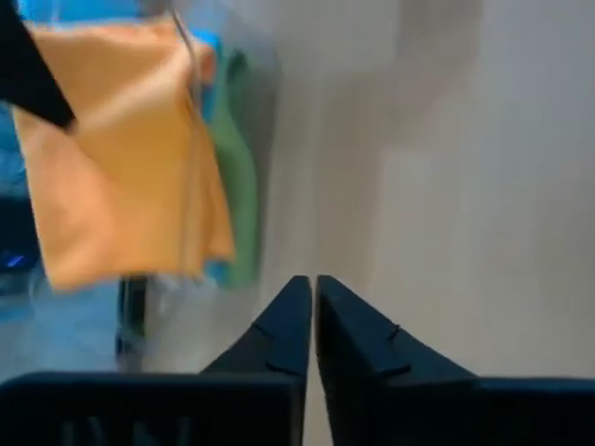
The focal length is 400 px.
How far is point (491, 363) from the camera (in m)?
0.211
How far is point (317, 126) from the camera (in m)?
0.274
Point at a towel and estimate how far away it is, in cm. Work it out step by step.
Pixel: (128, 197)
Edge pixels: (92, 25), (143, 273)
Apparent size = sqrt((143 - 92)^2 + (273 - 25)^2) = 253 px
Actual size: about 18.0 cm
Distance from the camera = focal length * actual size / apparent size = 400 * 18.0 / 253 = 28.5 cm
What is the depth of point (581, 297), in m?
0.186
